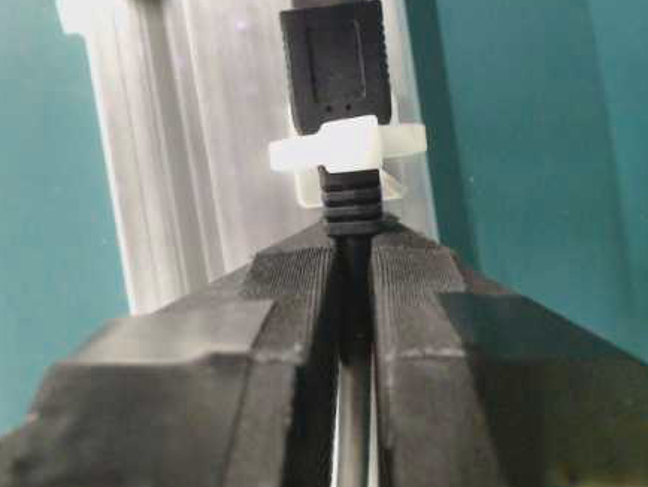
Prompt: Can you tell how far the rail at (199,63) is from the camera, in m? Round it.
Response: Approximately 0.19 metres.

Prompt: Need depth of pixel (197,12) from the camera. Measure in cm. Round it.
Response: Approximately 19 centimetres.

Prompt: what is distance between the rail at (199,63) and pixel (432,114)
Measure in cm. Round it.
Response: Approximately 5 centimetres.

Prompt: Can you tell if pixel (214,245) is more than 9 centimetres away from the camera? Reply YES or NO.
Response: YES.

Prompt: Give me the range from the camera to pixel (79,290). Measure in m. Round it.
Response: Approximately 0.21 metres.

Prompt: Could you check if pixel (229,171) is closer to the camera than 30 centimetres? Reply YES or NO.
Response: YES.

